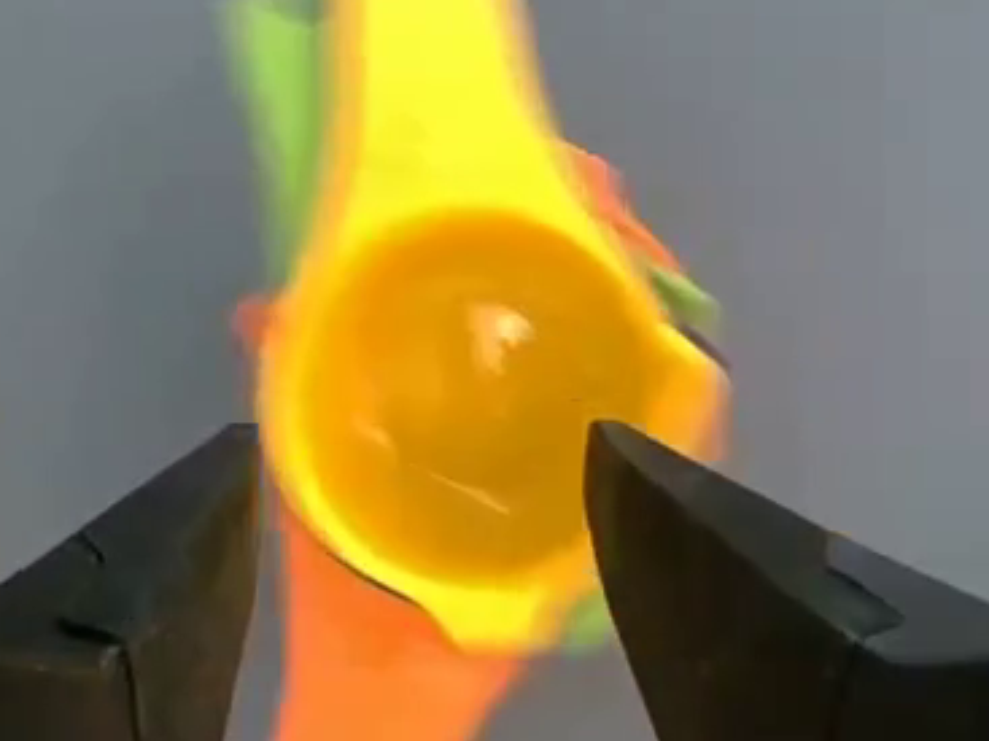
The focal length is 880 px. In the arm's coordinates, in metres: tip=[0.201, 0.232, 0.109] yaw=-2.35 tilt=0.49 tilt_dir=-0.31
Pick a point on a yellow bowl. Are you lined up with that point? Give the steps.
Yellow bowl: pixel (445, 392)
Going straight down, the gripper lands at: (494, 447)
Offset right in the image ~ -0.010 m
Offset up in the image ~ 0.010 m
Image right, in the arm's axes = (cos(yaw), sin(yaw)) = (cos(-2.35), sin(-2.35)) = (-0.703, -0.711)
Image up, in the arm's axes = (-sin(yaw), cos(yaw)) = (0.711, -0.703)
Move = offset right * image right + offset up * image up = -0.010 * (-0.703, -0.711) + 0.010 * (0.711, -0.703) = (0.014, 0.000) m
New position = tip + move = (0.201, 0.232) + (0.014, 0.000) = (0.215, 0.232) m
Length of the move = sqrt(0.014**2 + 0.000**2) = 0.014 m
Lined up (within 0.02 m)? 0.014 < 0.02, so yes
